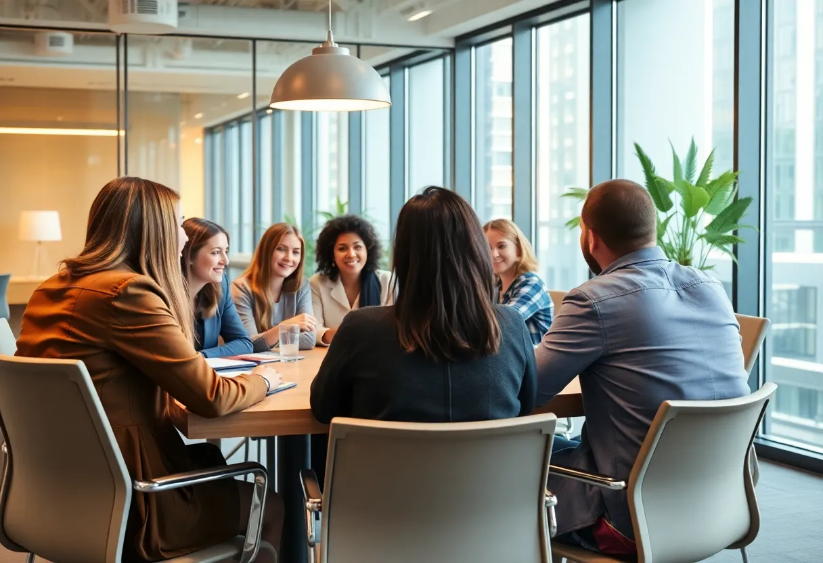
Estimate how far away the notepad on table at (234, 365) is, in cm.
276.8
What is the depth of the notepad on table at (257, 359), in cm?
299.0
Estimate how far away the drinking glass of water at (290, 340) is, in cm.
294.8
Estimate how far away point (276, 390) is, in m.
2.44
